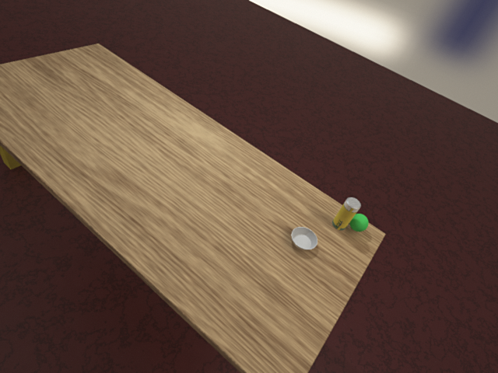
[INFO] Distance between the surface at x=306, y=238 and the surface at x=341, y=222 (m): 0.148 metres
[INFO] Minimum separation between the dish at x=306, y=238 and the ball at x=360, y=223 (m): 0.164 metres
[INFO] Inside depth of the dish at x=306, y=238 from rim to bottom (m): 0.024 metres
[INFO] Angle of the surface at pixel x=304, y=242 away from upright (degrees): 90 deg
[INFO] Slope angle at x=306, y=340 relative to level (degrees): 0 deg
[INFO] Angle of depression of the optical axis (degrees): 44 deg
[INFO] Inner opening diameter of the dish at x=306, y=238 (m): 0.090 metres
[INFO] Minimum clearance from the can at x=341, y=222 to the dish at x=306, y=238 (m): 0.111 metres
